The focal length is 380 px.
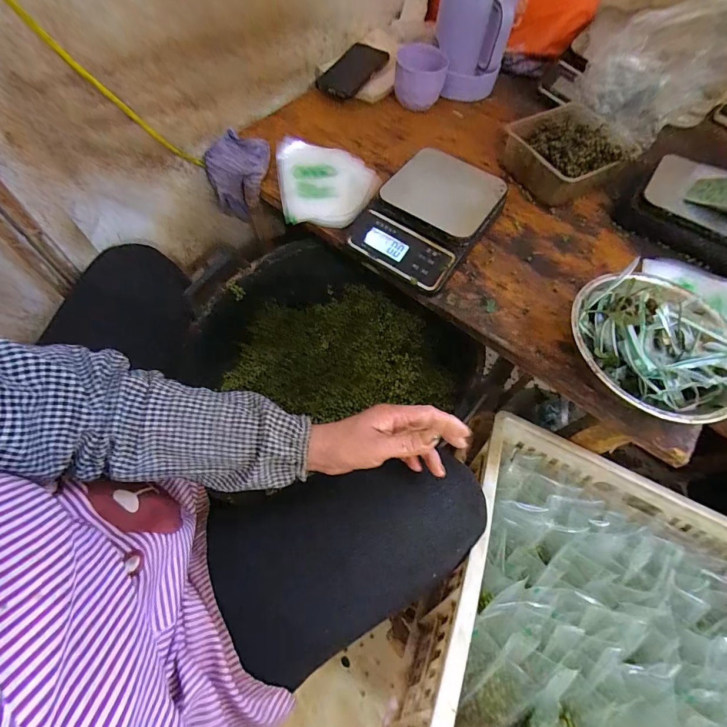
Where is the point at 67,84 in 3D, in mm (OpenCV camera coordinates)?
(-330, -311, 422)

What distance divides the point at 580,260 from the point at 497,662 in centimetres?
52.0

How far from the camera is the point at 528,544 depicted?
1.497 feet

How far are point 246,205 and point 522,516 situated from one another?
0.607 meters

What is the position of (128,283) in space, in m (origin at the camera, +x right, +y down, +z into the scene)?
(-0.349, -0.119, 0.562)

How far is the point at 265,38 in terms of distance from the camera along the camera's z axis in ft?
1.814

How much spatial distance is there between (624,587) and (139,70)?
2.810ft

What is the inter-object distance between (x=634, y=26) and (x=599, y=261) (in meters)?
0.403

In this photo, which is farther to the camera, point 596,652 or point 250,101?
point 250,101

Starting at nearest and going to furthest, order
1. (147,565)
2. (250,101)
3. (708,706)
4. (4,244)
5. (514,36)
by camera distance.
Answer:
(147,565)
(708,706)
(4,244)
(250,101)
(514,36)

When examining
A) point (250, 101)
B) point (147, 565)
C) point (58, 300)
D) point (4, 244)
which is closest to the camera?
point (147, 565)

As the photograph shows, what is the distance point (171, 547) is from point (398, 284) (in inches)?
15.45

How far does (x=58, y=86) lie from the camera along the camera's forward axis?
1.368 ft

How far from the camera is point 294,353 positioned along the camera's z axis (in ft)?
2.353

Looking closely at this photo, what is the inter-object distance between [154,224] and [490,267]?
53.8 cm

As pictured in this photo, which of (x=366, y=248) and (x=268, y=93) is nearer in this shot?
(x=366, y=248)

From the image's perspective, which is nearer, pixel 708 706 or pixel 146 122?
pixel 708 706

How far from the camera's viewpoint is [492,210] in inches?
20.80

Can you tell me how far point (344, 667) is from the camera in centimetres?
66.4

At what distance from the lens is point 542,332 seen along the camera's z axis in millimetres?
484

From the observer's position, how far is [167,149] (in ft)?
1.799

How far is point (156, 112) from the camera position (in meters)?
0.514

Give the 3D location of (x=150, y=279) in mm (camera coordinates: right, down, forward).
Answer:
(-318, -126, 565)
